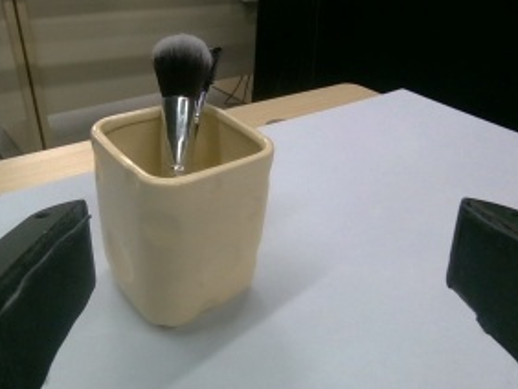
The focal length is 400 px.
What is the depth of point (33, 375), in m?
0.069
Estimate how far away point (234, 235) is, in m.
0.221
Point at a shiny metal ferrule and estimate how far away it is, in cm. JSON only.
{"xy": [179, 105], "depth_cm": 23.1}
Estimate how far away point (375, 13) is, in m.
1.208
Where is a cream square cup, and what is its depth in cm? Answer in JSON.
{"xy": [182, 222], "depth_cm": 19.0}
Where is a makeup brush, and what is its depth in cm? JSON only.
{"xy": [182, 57], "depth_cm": 22.4}
